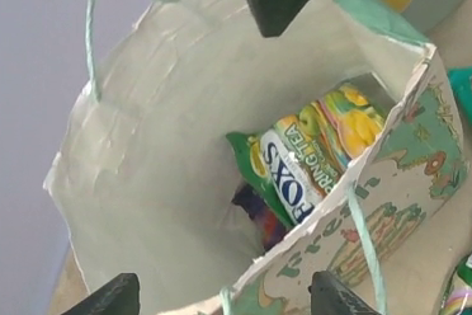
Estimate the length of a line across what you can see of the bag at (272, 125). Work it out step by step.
Real size ≈ 20.5 cm
Opposite edges: (121, 271), (391, 12)
Size in the image = sqrt((391 - 121)^2 + (271 - 12)^2) = 374 px
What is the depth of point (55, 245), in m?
0.637
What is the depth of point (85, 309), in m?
0.111
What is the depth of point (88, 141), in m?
0.309
